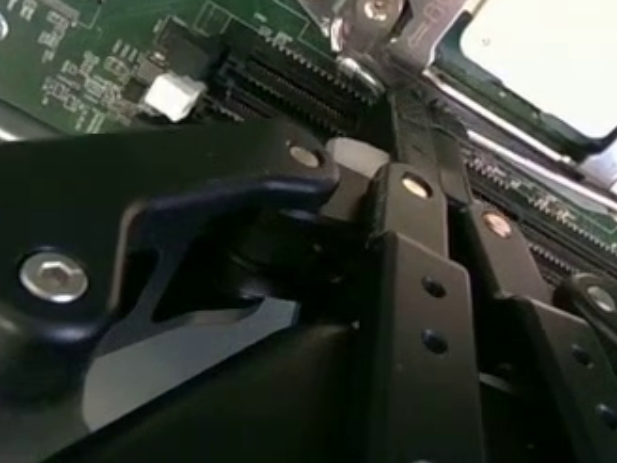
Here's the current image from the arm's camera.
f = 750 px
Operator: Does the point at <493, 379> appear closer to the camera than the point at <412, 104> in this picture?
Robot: Yes
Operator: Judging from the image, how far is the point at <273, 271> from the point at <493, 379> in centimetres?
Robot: Roughly 3.4 cm
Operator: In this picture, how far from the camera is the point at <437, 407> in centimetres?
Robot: Roughly 7.4 cm
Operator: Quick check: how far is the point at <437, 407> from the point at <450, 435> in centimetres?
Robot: Roughly 0.3 cm
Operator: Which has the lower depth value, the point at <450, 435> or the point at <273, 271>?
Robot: The point at <450, 435>
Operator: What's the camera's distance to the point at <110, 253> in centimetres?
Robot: Roughly 7.8 cm
